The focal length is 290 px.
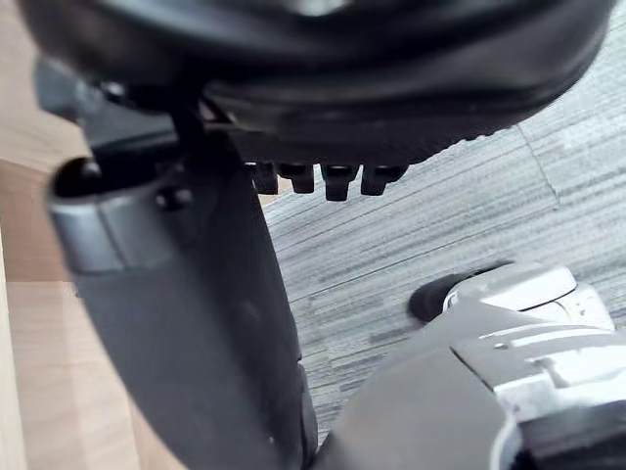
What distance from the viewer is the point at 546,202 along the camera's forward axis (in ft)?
1.69

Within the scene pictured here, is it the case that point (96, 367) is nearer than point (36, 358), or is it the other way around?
point (36, 358)

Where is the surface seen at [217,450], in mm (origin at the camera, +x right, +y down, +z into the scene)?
(-25, 53, 73)

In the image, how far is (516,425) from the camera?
79mm

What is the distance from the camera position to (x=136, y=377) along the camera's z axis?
0.06 meters

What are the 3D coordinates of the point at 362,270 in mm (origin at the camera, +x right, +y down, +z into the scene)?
(91, 68, 612)

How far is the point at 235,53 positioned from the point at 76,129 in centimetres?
35.7

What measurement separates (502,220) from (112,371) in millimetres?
867

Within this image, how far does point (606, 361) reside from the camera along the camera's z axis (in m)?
0.09

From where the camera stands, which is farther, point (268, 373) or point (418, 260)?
point (418, 260)

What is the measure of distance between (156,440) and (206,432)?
2.483ft

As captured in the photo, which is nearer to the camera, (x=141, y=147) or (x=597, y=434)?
(x=141, y=147)

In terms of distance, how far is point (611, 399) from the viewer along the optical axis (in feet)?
0.26

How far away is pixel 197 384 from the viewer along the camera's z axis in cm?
6.1

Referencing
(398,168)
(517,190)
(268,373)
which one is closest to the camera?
(268,373)

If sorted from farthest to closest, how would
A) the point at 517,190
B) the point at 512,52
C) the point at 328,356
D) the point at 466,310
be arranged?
1. the point at 328,356
2. the point at 517,190
3. the point at 466,310
4. the point at 512,52

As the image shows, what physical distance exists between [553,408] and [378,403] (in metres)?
0.05

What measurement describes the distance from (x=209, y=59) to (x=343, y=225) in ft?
1.96

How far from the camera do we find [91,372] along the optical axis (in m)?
0.62

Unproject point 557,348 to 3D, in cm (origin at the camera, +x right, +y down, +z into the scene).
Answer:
(7.9, 3.7, 9.8)

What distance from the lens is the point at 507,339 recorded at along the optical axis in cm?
10.9

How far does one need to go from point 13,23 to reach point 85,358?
644 mm

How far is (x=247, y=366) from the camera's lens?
6.5cm
